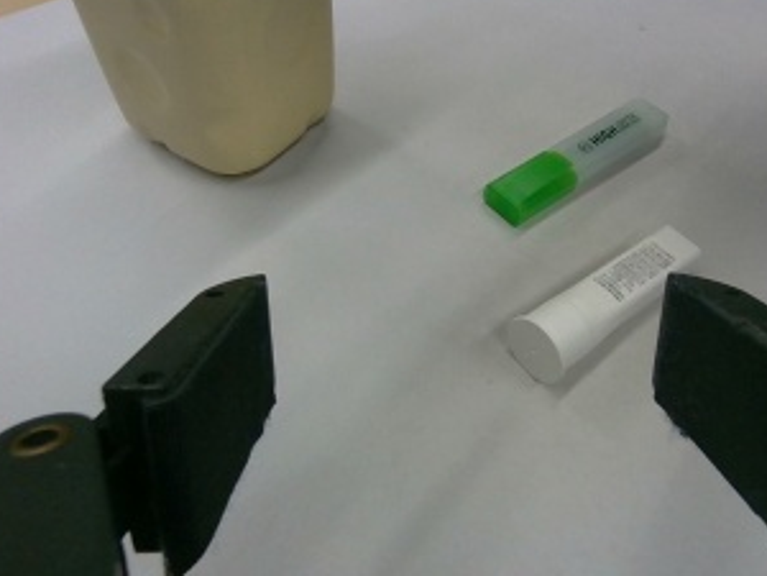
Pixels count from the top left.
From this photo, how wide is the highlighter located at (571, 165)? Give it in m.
Something like 0.027m.
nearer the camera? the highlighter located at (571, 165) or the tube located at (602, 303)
The tube is nearer the lens.
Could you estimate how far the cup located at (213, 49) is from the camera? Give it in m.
I'd say 0.212m.
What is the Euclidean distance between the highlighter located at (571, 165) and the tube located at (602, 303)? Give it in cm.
8.8cm or so.
